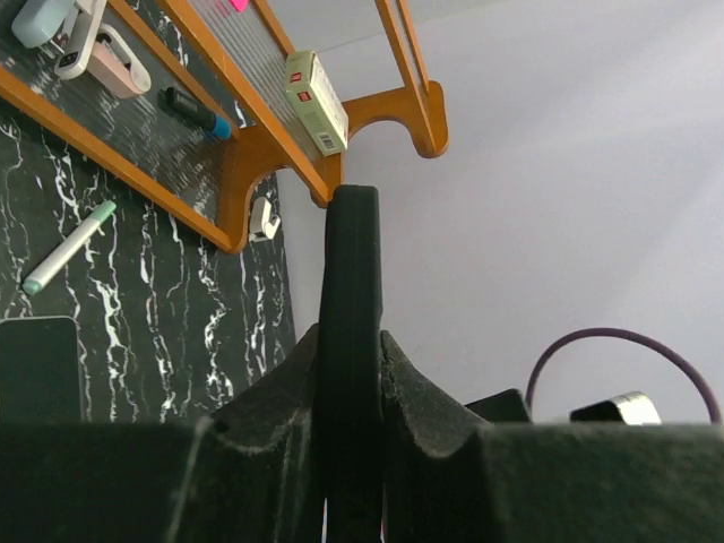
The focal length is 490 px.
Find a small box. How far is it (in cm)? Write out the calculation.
Location: (312, 98)
Endpoints: (291, 55), (340, 151)
Apparent size = √((340 - 291)² + (151 - 55)²) = 108 px
Actual size ≈ 12.1 cm
Depth = focal length · actual size / apparent size = 490 · 12.1 / 108 = 54.9 cm
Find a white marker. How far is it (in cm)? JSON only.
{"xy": [42, 274], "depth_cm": 38.3}
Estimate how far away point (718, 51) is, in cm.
67.2
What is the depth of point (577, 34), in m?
0.730
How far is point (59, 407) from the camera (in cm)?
38.2
